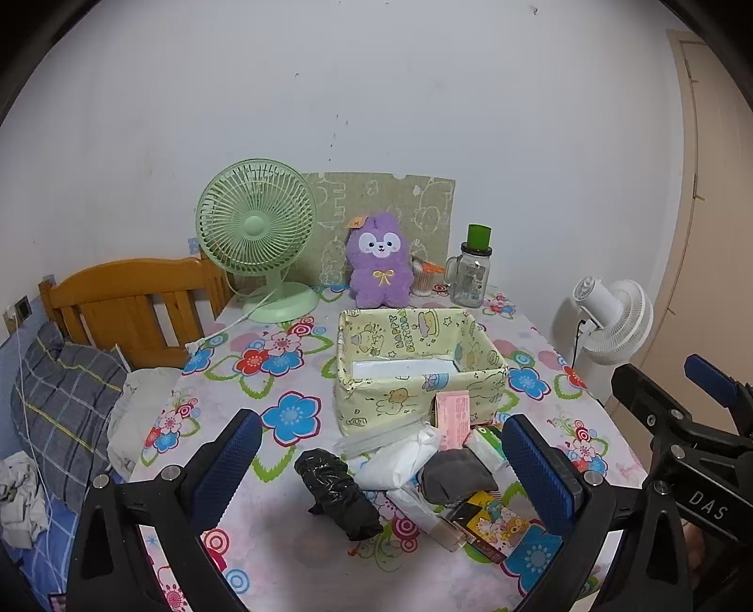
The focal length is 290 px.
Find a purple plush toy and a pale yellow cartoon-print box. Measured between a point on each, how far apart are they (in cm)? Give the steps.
Purple plush toy: at (377, 247), depth ~ 60.4 cm
Pale yellow cartoon-print box: at (404, 332), depth ~ 43.5 cm
Gap across the image ~ 18.5 cm
Depth gap = 60.4 - 43.5 = 16.9 cm
Distance = sqrt(gap across the image**2 + depth gap**2) = sqrt(18.5**2 + 16.9**2) = 25.1 cm
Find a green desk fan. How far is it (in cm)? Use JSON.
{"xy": [257, 211], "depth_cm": 40.9}
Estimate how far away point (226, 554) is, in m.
0.19
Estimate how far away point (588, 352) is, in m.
0.72
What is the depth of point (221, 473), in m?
0.07
